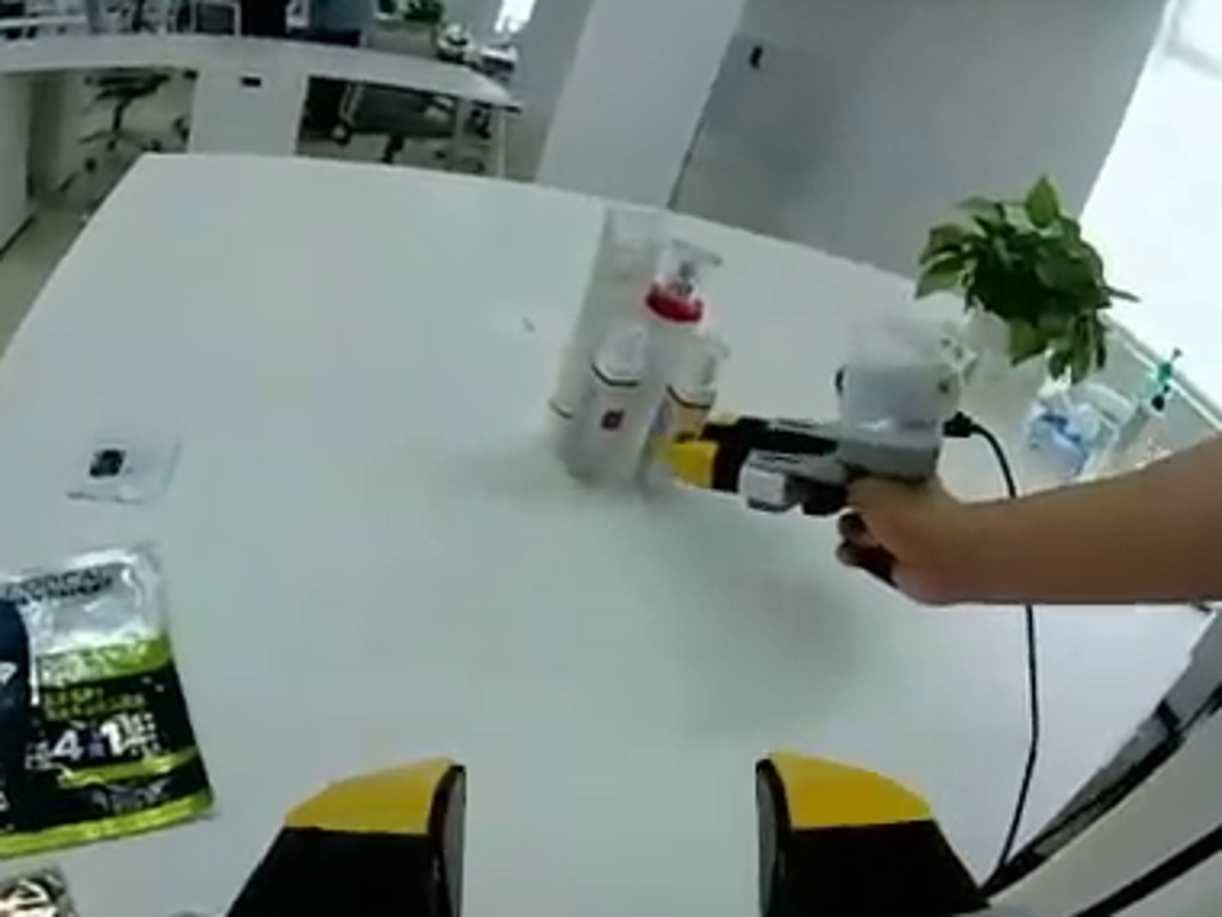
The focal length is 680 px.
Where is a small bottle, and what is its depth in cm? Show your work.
Location: (602, 442)
Opposite edges: (588, 482), (639, 326)
Apparent span = sqrt((639 - 588)^2 + (482 - 326)^2) = 164 px
True span: about 11.5 cm
Distance from the camera = focal length * true span / apparent span = 680 * 11.5 / 164 = 47.7 cm
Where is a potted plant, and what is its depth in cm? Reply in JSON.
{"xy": [1024, 265], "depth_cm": 90.7}
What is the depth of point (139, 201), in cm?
64.4
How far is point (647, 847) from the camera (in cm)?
26.5
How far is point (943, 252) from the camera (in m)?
1.081
